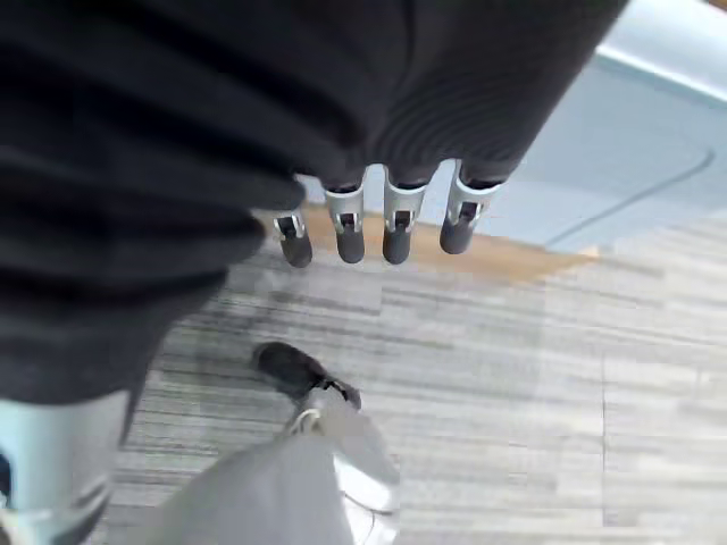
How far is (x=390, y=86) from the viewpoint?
0.069 m

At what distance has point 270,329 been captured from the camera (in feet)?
1.897

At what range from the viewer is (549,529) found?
0.616 meters

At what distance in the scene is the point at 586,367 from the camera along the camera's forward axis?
68.4cm

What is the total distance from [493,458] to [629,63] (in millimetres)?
599

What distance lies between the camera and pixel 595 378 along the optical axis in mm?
685

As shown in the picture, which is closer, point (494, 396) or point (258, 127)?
point (258, 127)

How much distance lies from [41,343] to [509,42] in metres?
0.097

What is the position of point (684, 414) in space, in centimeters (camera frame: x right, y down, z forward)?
(67.1, 24.8, 70.6)

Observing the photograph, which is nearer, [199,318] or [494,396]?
[199,318]

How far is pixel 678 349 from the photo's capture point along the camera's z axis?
730 millimetres

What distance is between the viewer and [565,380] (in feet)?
2.202

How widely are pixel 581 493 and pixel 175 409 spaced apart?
705 millimetres

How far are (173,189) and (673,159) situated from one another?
1.244ft

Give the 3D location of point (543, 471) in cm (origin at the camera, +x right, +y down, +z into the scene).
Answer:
(34.7, 32.0, 63.3)

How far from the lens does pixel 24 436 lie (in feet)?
0.265

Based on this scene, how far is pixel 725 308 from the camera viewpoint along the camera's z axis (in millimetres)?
770

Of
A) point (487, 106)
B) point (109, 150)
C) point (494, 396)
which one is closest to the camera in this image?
point (109, 150)

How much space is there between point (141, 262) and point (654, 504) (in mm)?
945

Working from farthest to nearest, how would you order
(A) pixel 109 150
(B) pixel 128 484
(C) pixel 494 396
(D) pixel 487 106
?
(C) pixel 494 396, (B) pixel 128 484, (D) pixel 487 106, (A) pixel 109 150

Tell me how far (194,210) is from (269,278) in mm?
533

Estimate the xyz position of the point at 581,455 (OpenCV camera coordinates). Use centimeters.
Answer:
(42.5, 30.1, 65.1)
